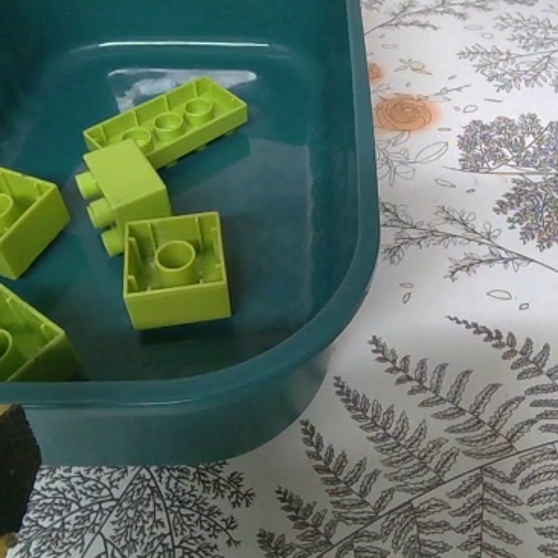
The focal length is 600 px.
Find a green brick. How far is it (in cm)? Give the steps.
Location: (174, 273)
Endpoints: (167, 219), (180, 323)
Span in pixels = sqrt((180 - 167)^2 + (323 - 219)^2) = 105 px
Actual span ≈ 3.6 cm
Depth = focal length * actual span / span in pixels = 600 * 3.6 / 105 = 20.6 cm
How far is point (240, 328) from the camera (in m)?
0.199
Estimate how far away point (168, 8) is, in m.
0.300
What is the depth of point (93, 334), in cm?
19.6
